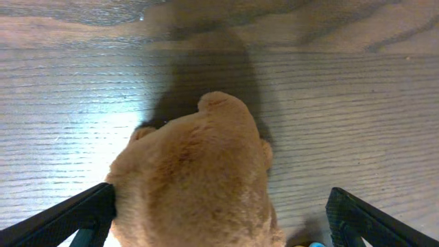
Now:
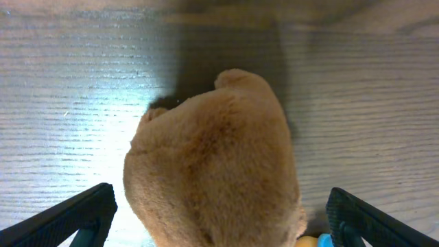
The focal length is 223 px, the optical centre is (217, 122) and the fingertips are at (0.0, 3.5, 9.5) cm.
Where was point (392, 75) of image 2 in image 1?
[364, 89]
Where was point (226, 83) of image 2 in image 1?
[206, 106]
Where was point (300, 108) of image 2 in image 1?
[281, 123]
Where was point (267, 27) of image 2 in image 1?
[246, 50]
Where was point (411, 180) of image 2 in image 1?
[393, 185]
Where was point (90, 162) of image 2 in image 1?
[82, 184]
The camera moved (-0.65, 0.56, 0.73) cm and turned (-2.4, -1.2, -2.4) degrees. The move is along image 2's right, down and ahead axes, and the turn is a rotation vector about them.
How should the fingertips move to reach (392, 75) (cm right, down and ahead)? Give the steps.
In image 1: (364, 89)
Lens distortion: small
Without the rotation = (364, 89) rotated by (2.4, 1.2, 2.4) degrees = (373, 85)
Shift in x = 373 − 392 = -19 px
Pixels from centre = 373 − 217 = 156 px
Depth = (focal length × move right − pixels from centre × move ahead) ÷ shift = (223 × (-0.65) − 156 × 0.73) ÷ (-19) = (-144.95 − 113.88) ÷ (-19) = -258.83 ÷ (-19) = 13.6 cm
Right of the camera = (x − centre x) × depth ÷ focal length = (392 − 217) × 13.6 ÷ 223 = 10.7 cm
Down from the camera = (y − centre y) × depth ÷ focal length = (75 − 122) × 13.6 ÷ 223 = -2.9 cm
Offset = (right, down, depth) − fingertips = (10.7, -2.9, 13.6) − (0.0, 3.5, 9.5) = (10.7, -6.4, 4.1) cm
Would closing now pinch that exact spot? no
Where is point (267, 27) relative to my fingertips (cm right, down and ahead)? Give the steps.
In image 1: (246, 50)
Lens distortion: small
Without the rotation = (246, 50) rotated by (2.4, 1.2, 2.4) degrees = (254, 41)
Shift in y = 41 − 27 = 14 px
Pixels from centre = 41 − 122 = -81 px
Depth = (focal length × move down − pixels from centre × move ahead) ÷ shift = (223 × 0.56 − (-81) × 0.73) ÷ 14 = (124.88 − (-59.13)) ÷ 14 = 184.01 ÷ 14 = 13.1 cm
Right of the camera = (x − centre x) × depth ÷ focal length = (267 − 217) × 13.1 ÷ 223 = 2.9 cm
Down from the camera = (y − centre y) × depth ÷ focal length = (27 − 122) × 13.1 ÷ 223 = -5.6 cm
Offset = (right, down, depth) − fingertips = (2.9, -5.6, 13.1) − (0.0, 3.5, 9.5) = (2.9, -9.1, 3.6) cm
Would closing now pinch that exact spot? no
